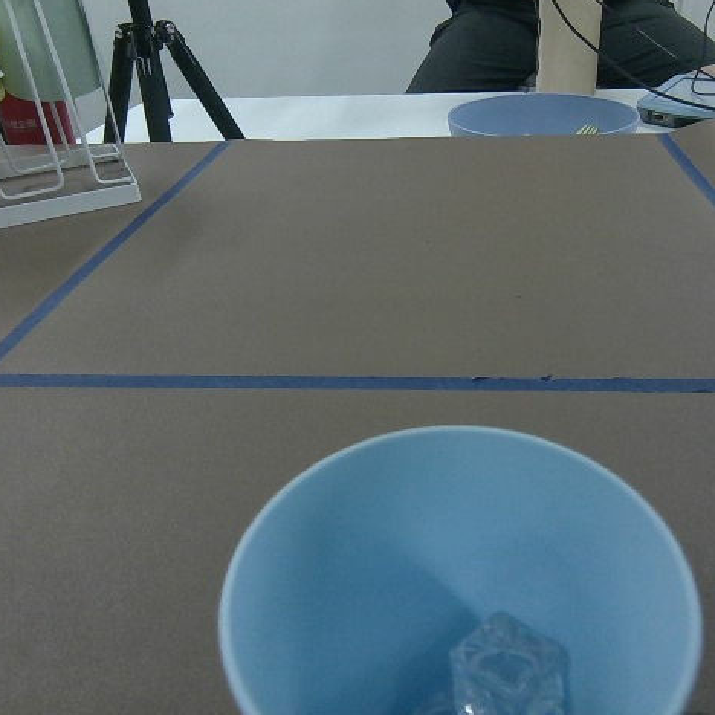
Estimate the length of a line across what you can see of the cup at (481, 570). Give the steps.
Real size ≈ 7.7 cm
Endpoints: (228, 570), (691, 570)
Apparent size = 691 − 228 = 463 px
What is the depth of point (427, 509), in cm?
15.4
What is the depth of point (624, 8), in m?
1.41
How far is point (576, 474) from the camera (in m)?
0.14
